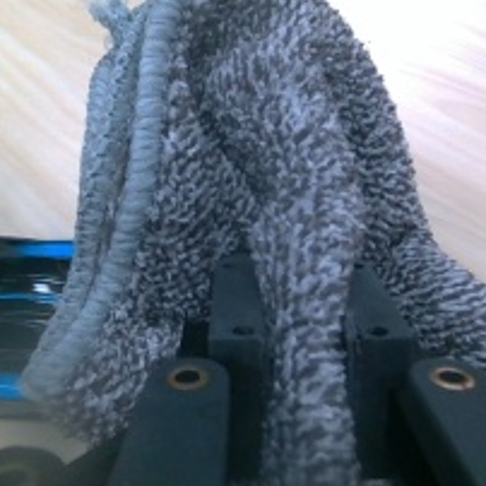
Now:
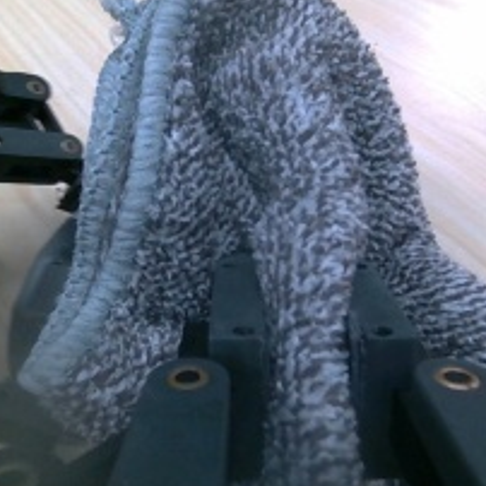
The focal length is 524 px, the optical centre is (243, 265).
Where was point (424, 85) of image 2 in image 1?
hidden
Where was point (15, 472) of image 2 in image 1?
on the gripper
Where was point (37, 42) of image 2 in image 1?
out of view
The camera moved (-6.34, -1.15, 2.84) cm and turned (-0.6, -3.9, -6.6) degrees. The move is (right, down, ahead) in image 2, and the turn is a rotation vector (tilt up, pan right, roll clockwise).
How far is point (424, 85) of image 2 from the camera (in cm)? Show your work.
In image 1: hidden, so can't triangulate
Depth by eye ≈ 23.7 cm
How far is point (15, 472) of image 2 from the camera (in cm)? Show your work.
In image 1: it moves with the camera, so can't triangulate
Depth by eye ≈ 5.9 cm
